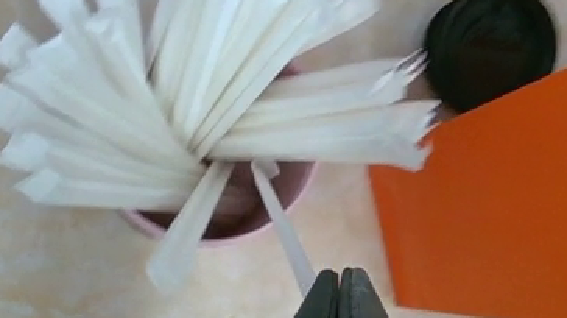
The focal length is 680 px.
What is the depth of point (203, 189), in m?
0.320
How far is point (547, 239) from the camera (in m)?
0.300
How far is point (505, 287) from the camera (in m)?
0.346
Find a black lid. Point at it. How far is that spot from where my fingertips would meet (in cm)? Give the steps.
Where the fingertips would meet: at (341, 285), depth ≈ 14.9 cm
Black lid: at (488, 42), depth ≈ 48.8 cm
Forward = object depth - fingertip depth = 48.8 - 14.9 = 33.9 cm
Right of the fingertips ≈ 10.7 cm
Down from the fingertips ≈ -13.2 cm
Distance = √(forward² + right² + down²) = √(33.9² + 10.7² + (-13.2)²) = 37.9 cm
